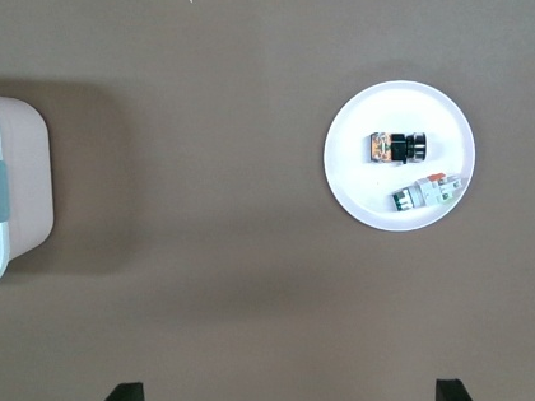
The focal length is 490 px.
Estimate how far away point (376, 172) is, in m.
0.624
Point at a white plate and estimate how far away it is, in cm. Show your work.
Position in the image: (405, 107)
Edges: (331, 190), (467, 122)
Size in pixels = sqrt((467 - 331)**2 + (190 - 122)**2) = 152 px
Physical size ~ 18.6 cm
Distance = focal length * physical size / size in pixels = 490 * 18.6 / 152 = 60.0 cm
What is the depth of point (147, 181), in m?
0.645
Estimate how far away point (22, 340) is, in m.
0.693
